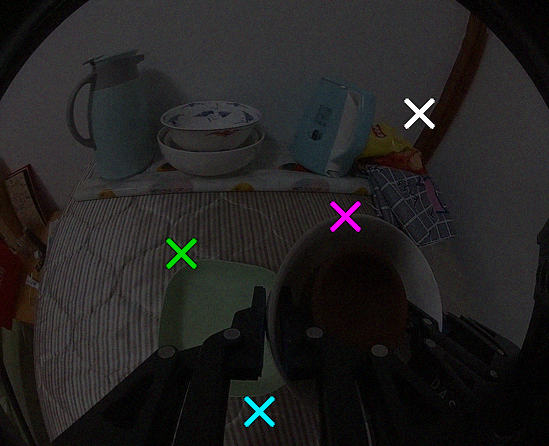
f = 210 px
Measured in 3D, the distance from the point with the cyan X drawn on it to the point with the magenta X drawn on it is 21.9 centimetres.
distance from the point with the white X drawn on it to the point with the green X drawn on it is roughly 76.1 centimetres
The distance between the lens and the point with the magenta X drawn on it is 11.9 centimetres.
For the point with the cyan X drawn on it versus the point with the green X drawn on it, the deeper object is the point with the green X drawn on it.
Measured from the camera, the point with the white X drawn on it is 46.4 centimetres away.
